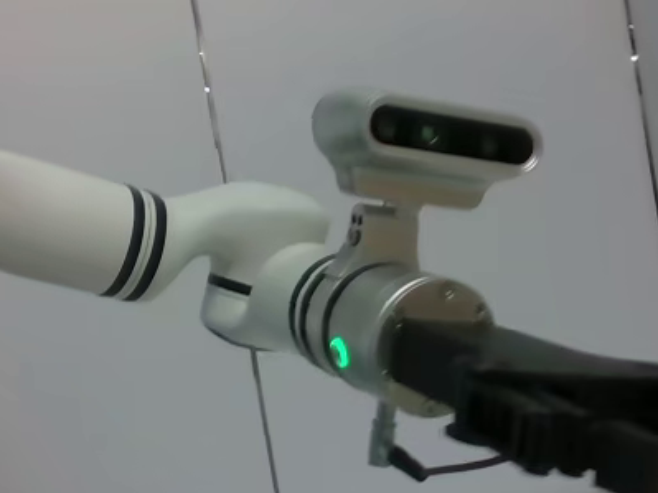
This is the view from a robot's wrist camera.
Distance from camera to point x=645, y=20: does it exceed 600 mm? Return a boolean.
True

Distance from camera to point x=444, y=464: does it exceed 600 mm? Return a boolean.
True

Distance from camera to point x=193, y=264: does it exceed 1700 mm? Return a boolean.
False

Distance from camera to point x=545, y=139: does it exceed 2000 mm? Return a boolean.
False

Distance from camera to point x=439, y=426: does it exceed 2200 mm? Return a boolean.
False

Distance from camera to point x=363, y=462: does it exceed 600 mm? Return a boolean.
True

